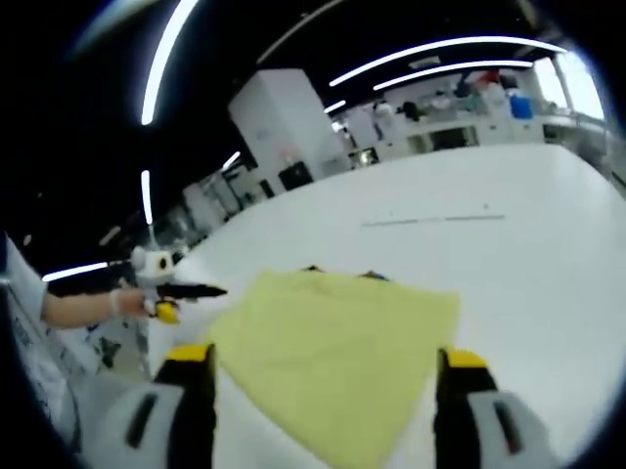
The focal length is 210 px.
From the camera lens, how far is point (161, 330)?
467mm

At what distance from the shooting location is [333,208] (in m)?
0.64

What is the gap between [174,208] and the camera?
4621mm

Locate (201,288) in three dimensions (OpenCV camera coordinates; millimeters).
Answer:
(-248, 73, 361)

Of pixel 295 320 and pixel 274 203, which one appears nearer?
pixel 295 320

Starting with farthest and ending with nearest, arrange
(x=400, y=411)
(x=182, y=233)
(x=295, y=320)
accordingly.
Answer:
(x=182, y=233), (x=295, y=320), (x=400, y=411)

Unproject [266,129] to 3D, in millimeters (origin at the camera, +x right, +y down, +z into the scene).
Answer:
(-824, -1819, 2541)

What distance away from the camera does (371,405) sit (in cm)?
13.6

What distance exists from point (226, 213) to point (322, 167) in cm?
418.3

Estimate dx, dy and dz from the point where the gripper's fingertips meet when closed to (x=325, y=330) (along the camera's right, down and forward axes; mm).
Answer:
(-8, 40, 110)

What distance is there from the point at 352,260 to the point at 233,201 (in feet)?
21.02

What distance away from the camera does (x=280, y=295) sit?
0.34 m

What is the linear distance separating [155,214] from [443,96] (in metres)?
8.49

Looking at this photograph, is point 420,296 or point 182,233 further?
point 182,233

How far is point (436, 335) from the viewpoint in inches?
6.45

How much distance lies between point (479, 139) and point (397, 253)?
2.12 m

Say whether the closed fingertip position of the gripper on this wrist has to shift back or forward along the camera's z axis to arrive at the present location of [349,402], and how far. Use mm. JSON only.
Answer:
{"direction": "forward", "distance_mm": 21}

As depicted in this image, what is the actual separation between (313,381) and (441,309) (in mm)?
155

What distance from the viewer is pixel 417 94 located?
4259mm

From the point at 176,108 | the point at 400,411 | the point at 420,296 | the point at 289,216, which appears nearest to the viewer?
the point at 400,411

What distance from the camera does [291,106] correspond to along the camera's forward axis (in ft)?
7.78

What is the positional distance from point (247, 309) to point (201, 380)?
30.2cm

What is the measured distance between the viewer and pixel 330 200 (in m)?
0.73

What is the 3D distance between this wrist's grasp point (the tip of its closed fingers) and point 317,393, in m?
0.10

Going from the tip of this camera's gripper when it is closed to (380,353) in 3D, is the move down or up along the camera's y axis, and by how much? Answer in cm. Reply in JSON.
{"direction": "down", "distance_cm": 4.3}

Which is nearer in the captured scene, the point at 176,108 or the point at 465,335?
the point at 465,335

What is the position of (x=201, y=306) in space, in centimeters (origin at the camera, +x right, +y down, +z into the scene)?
(-32.6, 14.5, 47.3)
